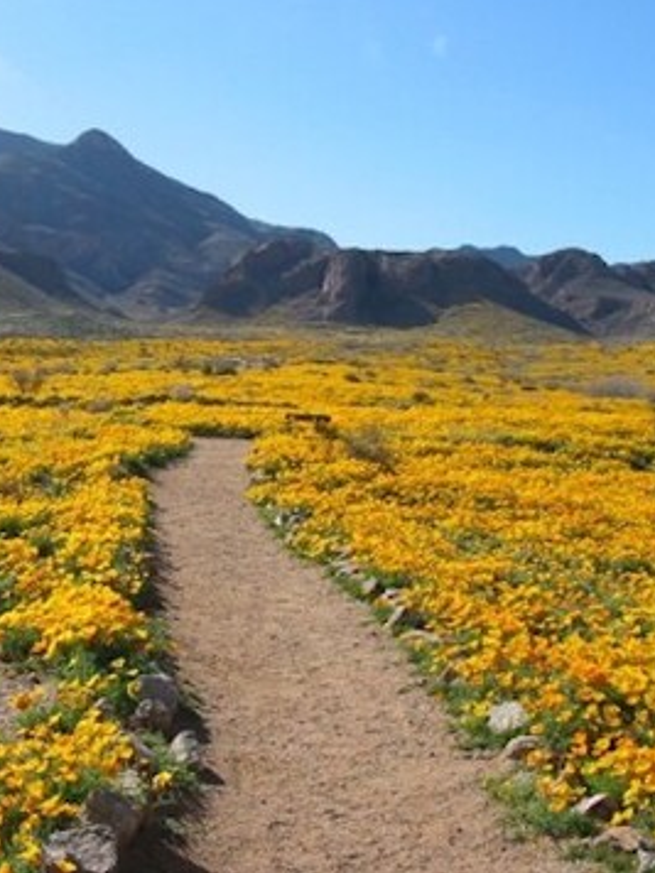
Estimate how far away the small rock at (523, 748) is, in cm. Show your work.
Endpoints: (503, 757), (536, 735)
Real span ~ 36.4 cm
Span in the image = sqrt((536 - 503)**2 + (757 - 735)**2) = 40 px
Focal length ~ 1250 px
Depth = focal length * real span / span in the image = 1250 * 36.4 / 40 = 1137.5 cm
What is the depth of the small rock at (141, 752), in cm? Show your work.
Endpoints: (129, 731), (154, 769)
Real span ~ 39.0 cm
Span in the image = sqrt((154 - 129)**2 + (769 - 731)**2) = 45 px
Depth = focal length * real span / span in the image = 1250 * 39.0 / 45 = 1083.3 cm
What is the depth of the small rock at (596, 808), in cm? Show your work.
Endpoints: (578, 802), (615, 810)
Real span ~ 31.6 cm
Span in the image = sqrt((615 - 578)**2 + (810 - 802)**2) = 38 px
Depth = focal length * real span / span in the image = 1250 * 31.6 / 38 = 1039.5 cm
